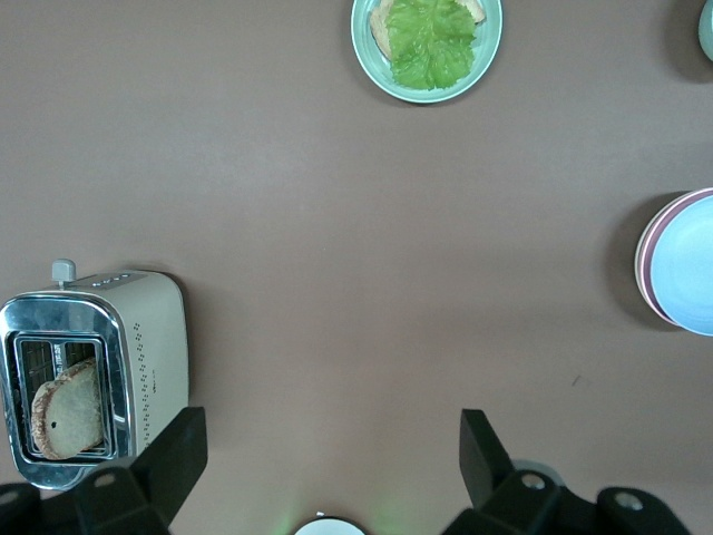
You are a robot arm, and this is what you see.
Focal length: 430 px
How far does the camera sit from the toaster seen at (123,318)? In cm, please. Just the number.
Answer: 50
I need to line up with the toaster seen at (123,318). How far sideways? In cm, please.
Answer: left 27
